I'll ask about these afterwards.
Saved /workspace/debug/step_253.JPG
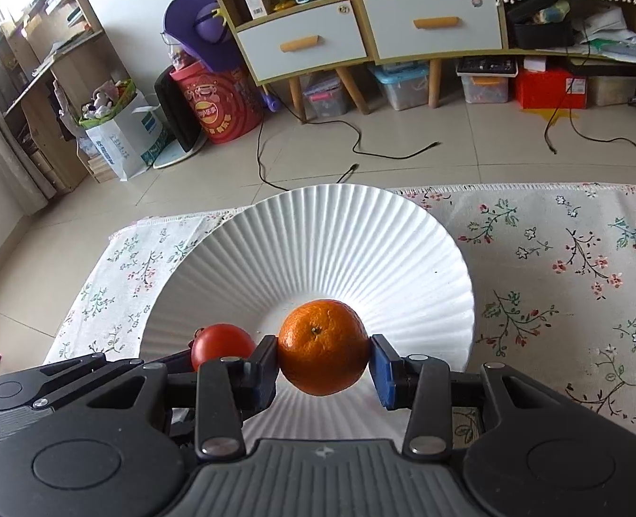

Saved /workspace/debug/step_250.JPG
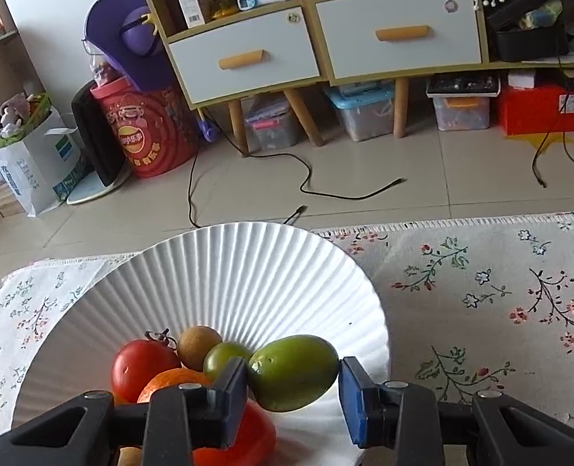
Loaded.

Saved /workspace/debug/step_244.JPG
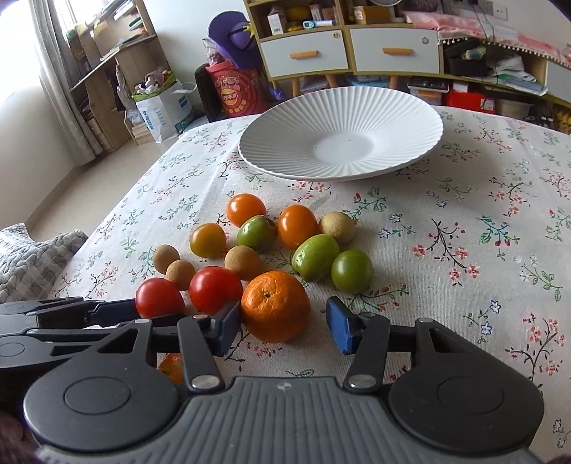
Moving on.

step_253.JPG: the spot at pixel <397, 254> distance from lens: 21cm
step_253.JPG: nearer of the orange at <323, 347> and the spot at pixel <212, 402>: the spot at pixel <212, 402>
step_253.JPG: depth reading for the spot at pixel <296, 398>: 19cm
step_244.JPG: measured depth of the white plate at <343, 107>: 30cm
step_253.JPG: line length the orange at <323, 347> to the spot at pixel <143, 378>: 6cm
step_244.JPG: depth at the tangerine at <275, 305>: 14cm
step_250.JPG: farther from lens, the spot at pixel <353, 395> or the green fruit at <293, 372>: the green fruit at <293, 372>
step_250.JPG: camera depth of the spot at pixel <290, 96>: 106cm
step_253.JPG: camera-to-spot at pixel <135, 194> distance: 128cm
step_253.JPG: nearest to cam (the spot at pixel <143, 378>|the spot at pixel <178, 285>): the spot at pixel <143, 378>
